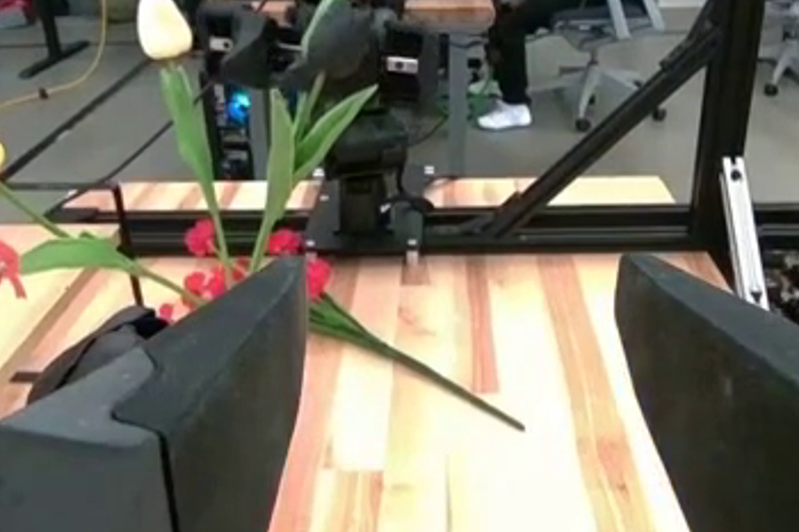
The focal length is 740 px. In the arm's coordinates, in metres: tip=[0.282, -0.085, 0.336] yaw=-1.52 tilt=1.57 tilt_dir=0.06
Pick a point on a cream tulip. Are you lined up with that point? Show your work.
Cream tulip: at (165, 37)
Spot straight below the gripper: below the image
Gap right in the image ≈ -0.170 m
Gap up in the image ≈ 0.393 m
Image right, in the arm's axes = (cos(yaw), sin(yaw)) = (cos(-1.52), sin(-1.52)) = (0.051, -0.999)
Image up, in the arm's axes = (-sin(yaw), cos(yaw)) = (0.999, 0.051)
Move = gap right × image right + gap up × image up = -0.170 × (0.051, -0.999) + 0.393 × (0.999, 0.051) = (0.384, 0.190) m
Goal = tip + move = (0.282, -0.085) + (0.384, 0.190) = (0.666, 0.105) m
Length of the move = √(0.384² + 0.190²) = 0.428 m
Lined up (within 0.02 m)? 0.428 ≥ 0.02, so no
